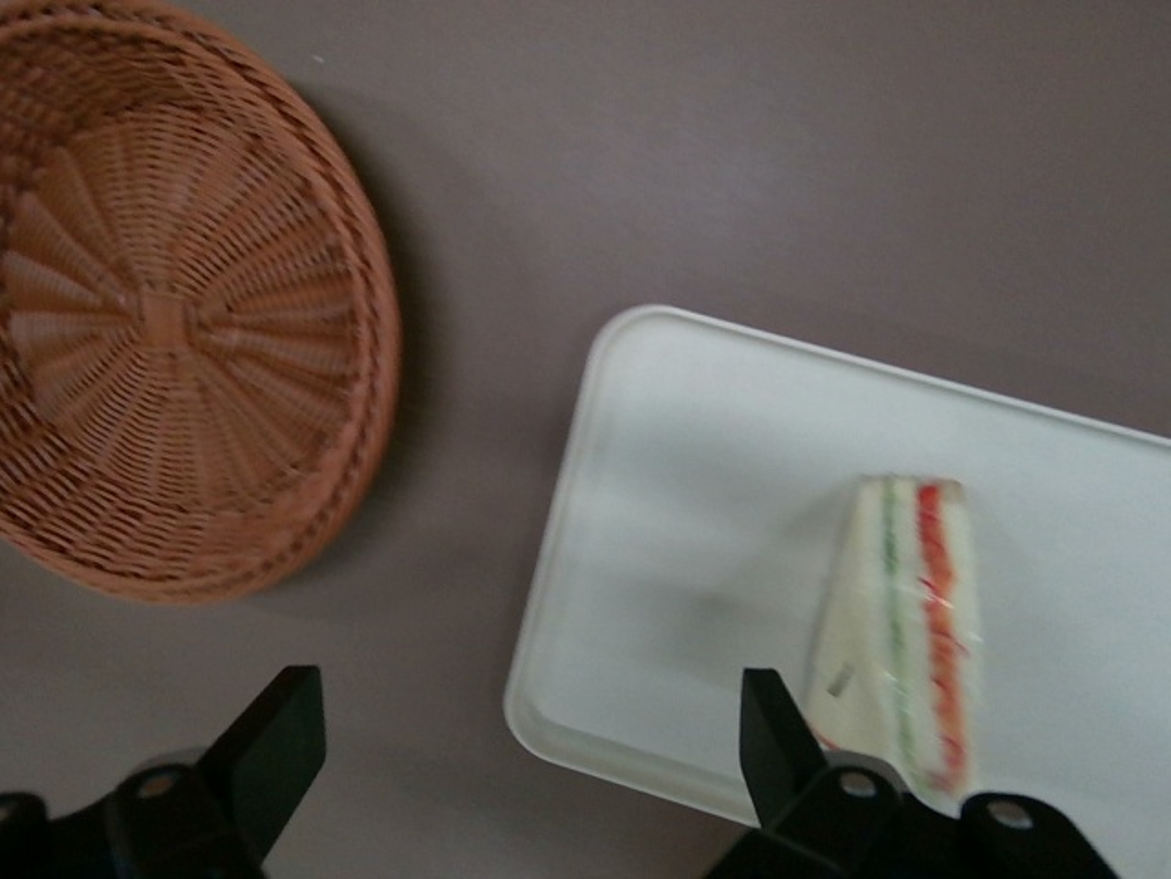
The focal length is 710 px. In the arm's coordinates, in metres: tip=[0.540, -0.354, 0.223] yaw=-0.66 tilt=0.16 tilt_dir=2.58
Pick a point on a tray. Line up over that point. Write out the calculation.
Tray: pixel (714, 515)
Going straight down, the gripper lands at: (629, 473)
Error right in the picture ≈ 0.044 m
Error up in the picture ≈ -0.021 m
Picture right, in the arm's axes = (cos(yaw), sin(yaw)) = (cos(-0.66), sin(-0.66)) = (0.790, -0.613)
Picture up, in the arm's axes = (-sin(yaw), cos(yaw)) = (0.613, 0.790)
Move = error right × picture right + error up × picture up = 0.044 × (0.790, -0.613) + (-0.021) × (0.613, 0.790) = (0.022, -0.044) m
New position = tip + move = (0.540, -0.354) + (0.022, -0.044) = (0.562, -0.398) m
Distance to move = √(0.022² + (-0.044)²) = 0.049 m
Lined up before the move (within 0.02 m)? 0.049 ≥ 0.02, so no
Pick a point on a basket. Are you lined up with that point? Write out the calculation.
Basket: pixel (174, 303)
Going straight down, the gripper lands at: (629, 473)
Error right in the picture ≈ -0.244 m
Error up in the picture ≈ 0.093 m
Picture right, in the arm's axes = (cos(yaw), sin(yaw)) = (cos(-0.66), sin(-0.66)) = (0.790, -0.613)
Picture up, in the arm's axes = (-sin(yaw), cos(yaw)) = (0.613, 0.790)
Move = error right × picture right + error up × picture up = -0.244 × (0.790, -0.613) + 0.093 × (0.613, 0.790) = (-0.136, 0.223) m
New position = tip + move = (0.540, -0.354) + (-0.136, 0.223) = (0.404, -0.131) m
Distance to move = √((-0.136)² + 0.223²) = 0.261 m
Lined up (within 0.02 m)? 0.261 ≥ 0.02, so no
